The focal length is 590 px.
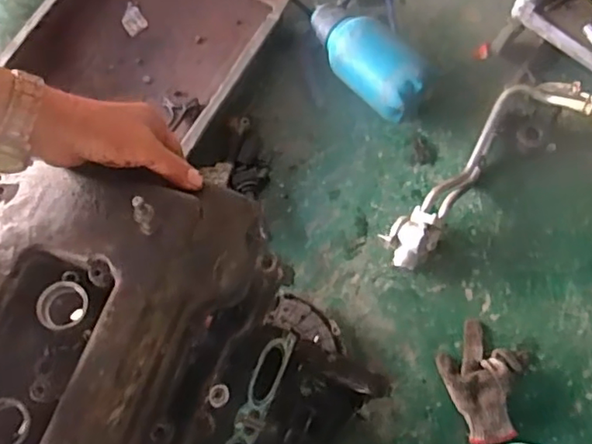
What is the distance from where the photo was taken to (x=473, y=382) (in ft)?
3.125

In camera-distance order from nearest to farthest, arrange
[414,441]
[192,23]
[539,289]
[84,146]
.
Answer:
1. [84,146]
2. [414,441]
3. [539,289]
4. [192,23]

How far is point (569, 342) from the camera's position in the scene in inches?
38.61

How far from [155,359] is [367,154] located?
0.787 m

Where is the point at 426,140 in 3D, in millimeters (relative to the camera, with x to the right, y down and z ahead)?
(255, -160, 1140)

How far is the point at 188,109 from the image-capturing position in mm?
1161

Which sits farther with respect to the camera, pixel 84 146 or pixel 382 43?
pixel 382 43

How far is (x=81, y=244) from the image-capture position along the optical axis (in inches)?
17.10

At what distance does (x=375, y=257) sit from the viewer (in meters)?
1.072

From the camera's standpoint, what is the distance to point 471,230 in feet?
3.530

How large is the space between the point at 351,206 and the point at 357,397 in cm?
43.3

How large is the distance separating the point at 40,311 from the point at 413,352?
719 millimetres

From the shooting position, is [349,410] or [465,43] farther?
[465,43]

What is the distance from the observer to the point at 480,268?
3.452 feet

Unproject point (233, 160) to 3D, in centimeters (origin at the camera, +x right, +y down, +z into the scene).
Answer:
(-11.4, -11.2, 106.9)

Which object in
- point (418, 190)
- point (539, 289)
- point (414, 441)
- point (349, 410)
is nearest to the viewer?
point (349, 410)

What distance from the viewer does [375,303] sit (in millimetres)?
1051

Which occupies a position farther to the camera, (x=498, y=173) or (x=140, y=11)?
(x=140, y=11)

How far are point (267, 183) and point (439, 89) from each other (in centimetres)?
43.2

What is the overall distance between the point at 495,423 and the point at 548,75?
671mm

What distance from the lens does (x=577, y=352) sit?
0.966 meters

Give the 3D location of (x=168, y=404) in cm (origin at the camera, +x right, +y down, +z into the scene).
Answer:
(-9.8, 14.1, 45.7)

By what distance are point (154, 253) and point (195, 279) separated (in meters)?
0.036
